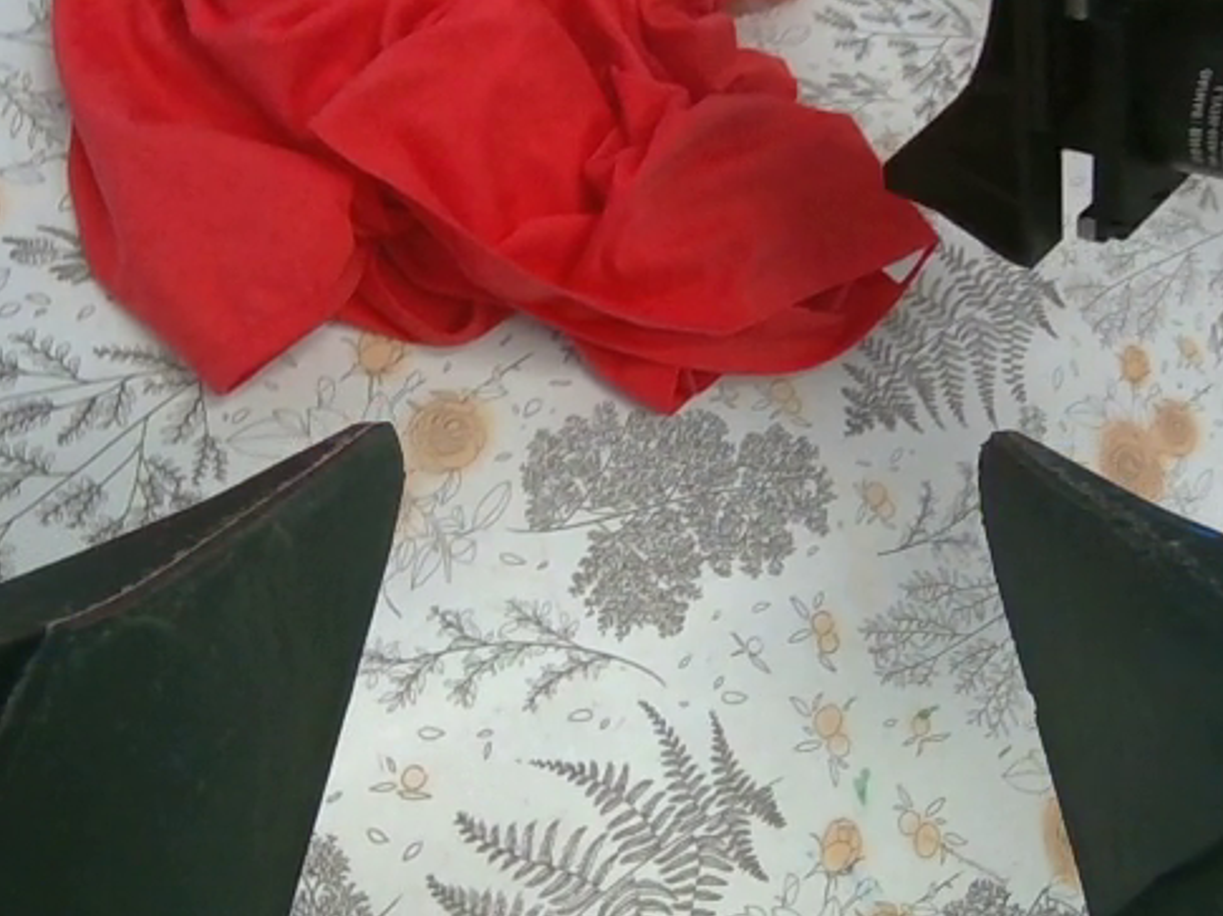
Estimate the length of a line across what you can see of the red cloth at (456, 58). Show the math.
Actual size ≈ 28.2 cm
Edge pixels: (57, 40), (790, 73)
Apparent size = sqrt((790 - 57)^2 + (73 - 40)^2) = 734 px
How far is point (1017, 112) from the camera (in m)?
0.302
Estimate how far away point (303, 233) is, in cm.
31.7
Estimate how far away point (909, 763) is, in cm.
38.9
